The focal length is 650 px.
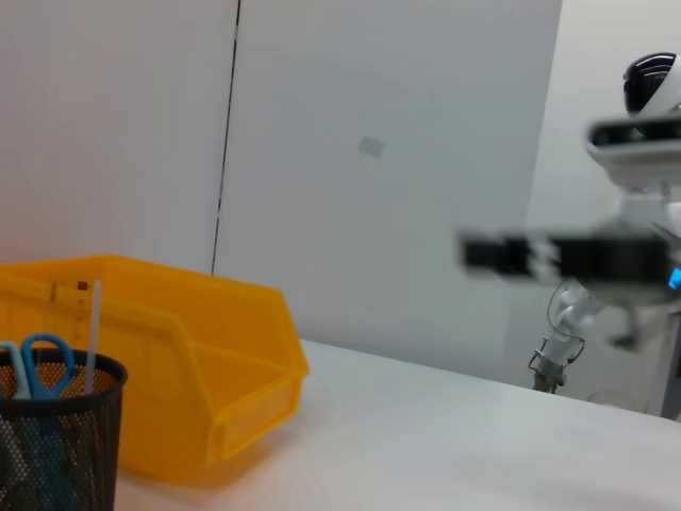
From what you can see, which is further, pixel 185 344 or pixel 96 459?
pixel 185 344

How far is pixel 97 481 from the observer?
33.1 cm

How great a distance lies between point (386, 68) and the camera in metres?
0.79

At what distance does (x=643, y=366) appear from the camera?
7.098 ft

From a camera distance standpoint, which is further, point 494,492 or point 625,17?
point 625,17

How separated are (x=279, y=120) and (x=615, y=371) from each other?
5.844 ft

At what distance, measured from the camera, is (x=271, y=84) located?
0.82 m

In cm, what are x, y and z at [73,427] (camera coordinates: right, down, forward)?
(-12.4, 8.1, 31.2)

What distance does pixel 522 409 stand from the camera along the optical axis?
0.69 meters

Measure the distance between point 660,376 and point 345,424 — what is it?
5.025 ft

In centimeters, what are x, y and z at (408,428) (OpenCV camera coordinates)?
(6.8, 15.6, 59.6)

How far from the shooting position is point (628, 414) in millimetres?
717

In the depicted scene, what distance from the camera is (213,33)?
2.558 feet

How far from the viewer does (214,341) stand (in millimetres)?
549

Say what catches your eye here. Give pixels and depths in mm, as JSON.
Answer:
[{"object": "yellow trash can", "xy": [182, 363], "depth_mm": 412}, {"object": "holder", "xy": [53, 448], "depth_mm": 310}]

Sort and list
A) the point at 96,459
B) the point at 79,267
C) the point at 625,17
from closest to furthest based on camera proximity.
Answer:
the point at 96,459, the point at 79,267, the point at 625,17

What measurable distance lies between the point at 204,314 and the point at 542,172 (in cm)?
185.0

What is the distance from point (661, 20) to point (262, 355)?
6.728ft
